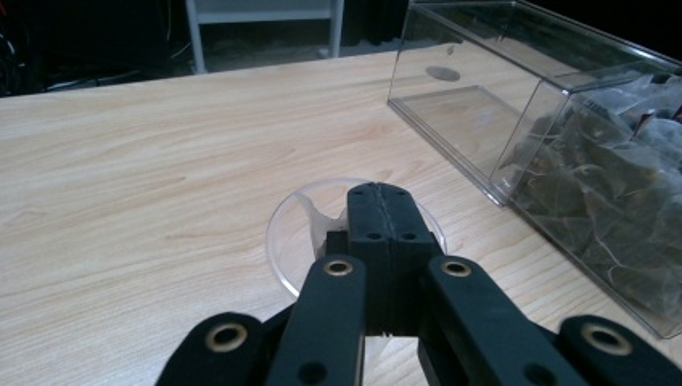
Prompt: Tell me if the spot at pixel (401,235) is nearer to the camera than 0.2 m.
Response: Yep.

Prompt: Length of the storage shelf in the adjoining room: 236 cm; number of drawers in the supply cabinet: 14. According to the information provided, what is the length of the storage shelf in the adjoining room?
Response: The storage shelf in the adjoining room is 236 cm long.

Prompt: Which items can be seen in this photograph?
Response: A black gripper, a wood-grain table, a round clear object, a transparent box, translucent packets, a pale frame and cables.

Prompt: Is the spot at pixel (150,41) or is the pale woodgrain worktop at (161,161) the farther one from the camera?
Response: The spot at pixel (150,41).

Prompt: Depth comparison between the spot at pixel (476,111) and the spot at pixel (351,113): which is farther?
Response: The spot at pixel (351,113).

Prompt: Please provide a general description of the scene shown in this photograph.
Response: A black gripper with its fingers together extends over a table with a light wood-grain surface, in front of a round, clear object. To the right stands a transparent box with an empty section and a section filled with translucent packets of dark material. The background is dark, with part of a pale frame and some cables visible beyond the table.

